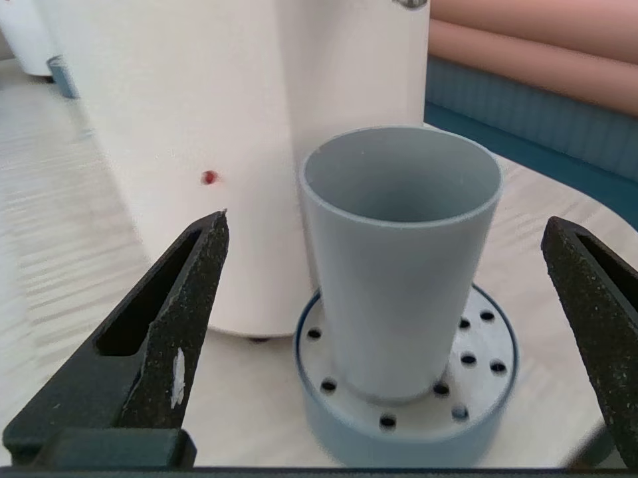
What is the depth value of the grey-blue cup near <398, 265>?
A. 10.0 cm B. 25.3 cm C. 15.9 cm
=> C. 15.9 cm
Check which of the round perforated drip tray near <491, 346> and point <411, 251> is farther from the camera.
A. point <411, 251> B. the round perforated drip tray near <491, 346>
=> B. the round perforated drip tray near <491, 346>
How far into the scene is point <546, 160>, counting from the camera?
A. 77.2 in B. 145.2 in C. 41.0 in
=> C. 41.0 in
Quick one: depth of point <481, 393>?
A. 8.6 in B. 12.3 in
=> A. 8.6 in
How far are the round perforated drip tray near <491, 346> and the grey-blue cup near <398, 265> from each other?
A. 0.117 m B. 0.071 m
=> A. 0.117 m
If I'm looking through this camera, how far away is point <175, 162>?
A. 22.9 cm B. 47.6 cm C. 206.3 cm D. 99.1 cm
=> A. 22.9 cm
